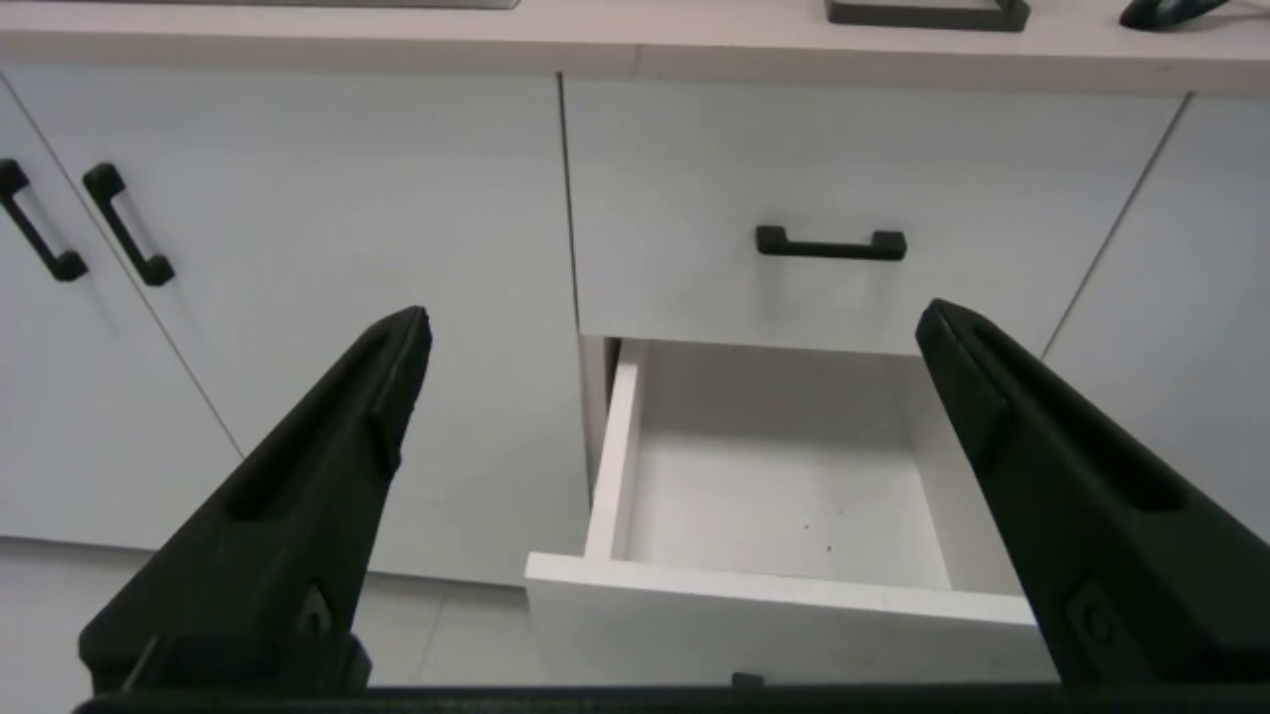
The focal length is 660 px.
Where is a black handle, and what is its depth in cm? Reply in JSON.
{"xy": [104, 181], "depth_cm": 47.3}
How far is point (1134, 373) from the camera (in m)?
0.515
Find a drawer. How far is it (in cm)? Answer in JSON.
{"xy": [999, 175], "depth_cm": 41.9}
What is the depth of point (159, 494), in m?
0.767
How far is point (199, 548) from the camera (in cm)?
7.4
